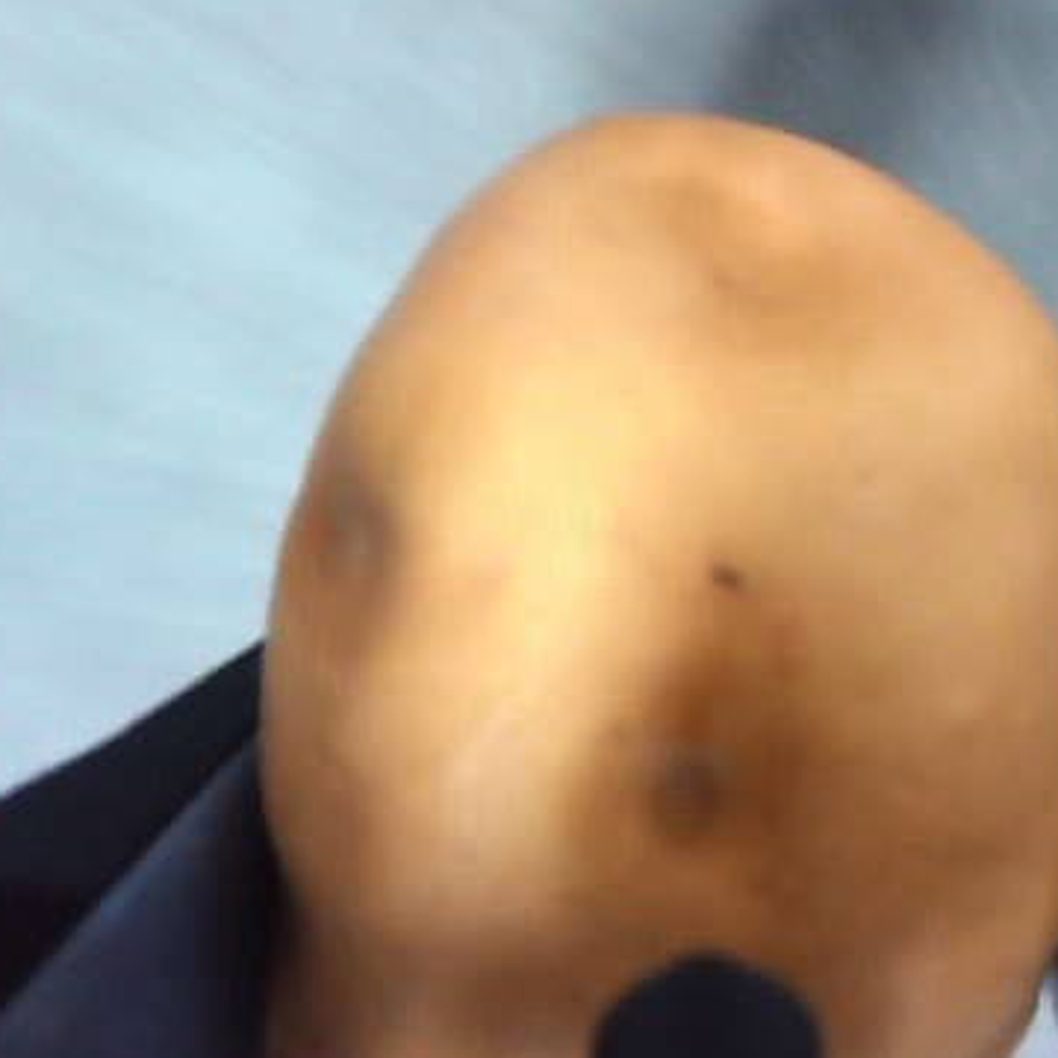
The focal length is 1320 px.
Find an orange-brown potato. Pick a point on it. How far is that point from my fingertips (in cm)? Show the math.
Where the fingertips would meet: pixel (688, 616), depth: about 13.4 cm
Orange-brown potato: pixel (682, 629), depth: about 7.2 cm
Forward = object depth - fingertip depth = 7.2 - 13.4 = -6.2 cm
Right of the fingertips: about 0.0 cm
Down from the fingertips: about -1.1 cm
Straight-line distance = sqrt(forward^2 + right^2 + down^2) = sqrt((-6.2)^2 + 0.0^2 + (-1.1)^2) = 6.3 cm
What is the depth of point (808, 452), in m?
0.076
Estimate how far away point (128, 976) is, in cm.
8.0
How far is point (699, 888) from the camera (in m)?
0.070
